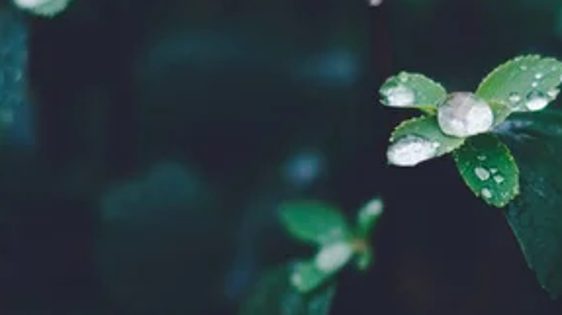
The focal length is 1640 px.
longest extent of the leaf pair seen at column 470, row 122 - 1 inch
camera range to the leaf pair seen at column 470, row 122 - 9 inches
